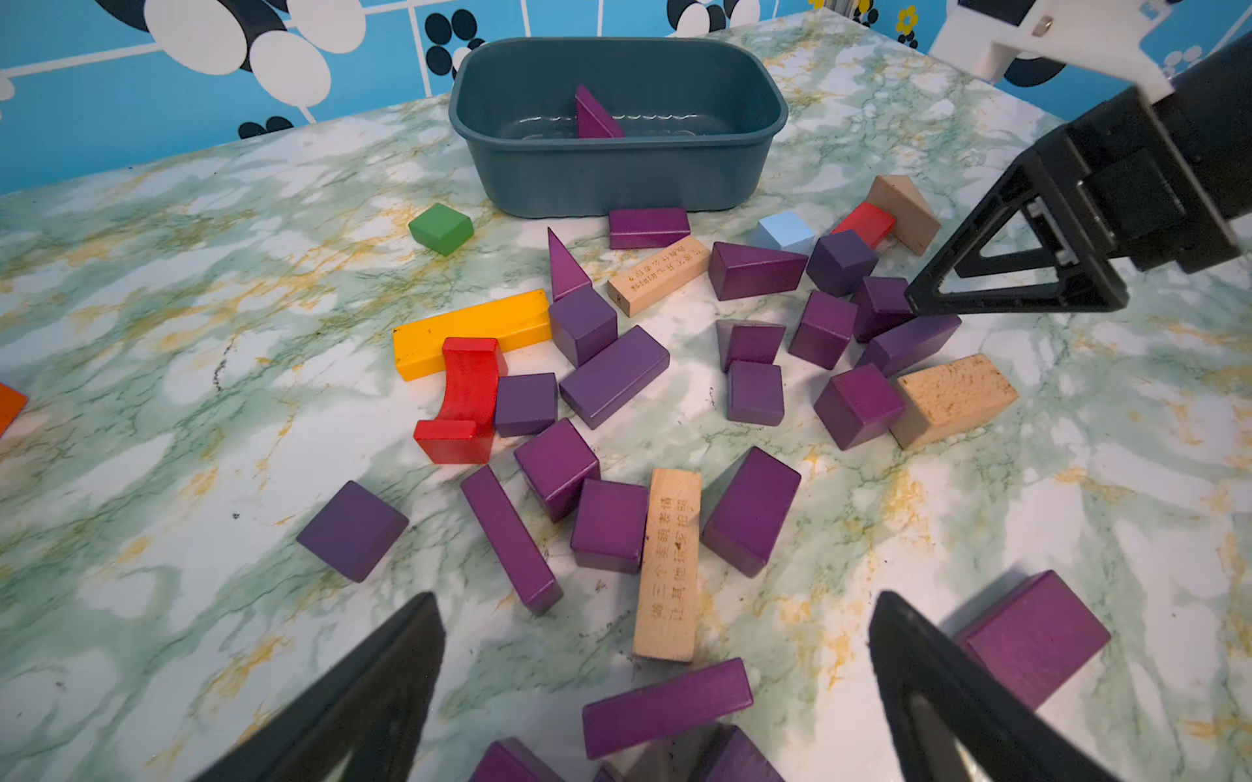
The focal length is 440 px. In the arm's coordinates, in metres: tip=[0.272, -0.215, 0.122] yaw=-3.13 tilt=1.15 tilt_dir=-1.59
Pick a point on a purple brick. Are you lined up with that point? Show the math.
Purple brick: pixel (666, 705)
Where the gripper would land if it went straight down: (633, 675)
Gap right in the picture ≈ 0.011 m
Gap up in the picture ≈ -0.011 m
Picture right, in the arm's axes = (cos(yaw), sin(yaw)) = (cos(-3.13), sin(-3.13)) = (-1.000, -0.012)
Picture up, in the arm's axes = (-sin(yaw), cos(yaw)) = (0.012, -1.000)
Move = gap right × picture right + gap up × picture up = 0.011 × (-1.000, -0.012) + (-0.011) × (0.012, -1.000) = (-0.011, 0.011) m
Target = tip + move = (0.272, -0.215) + (-0.011, 0.011) = (0.261, -0.204) m
Distance to move = √((-0.011)² + 0.011²) = 0.016 m
Lined up (within 0.02 m)? 0.016 < 0.02, so yes
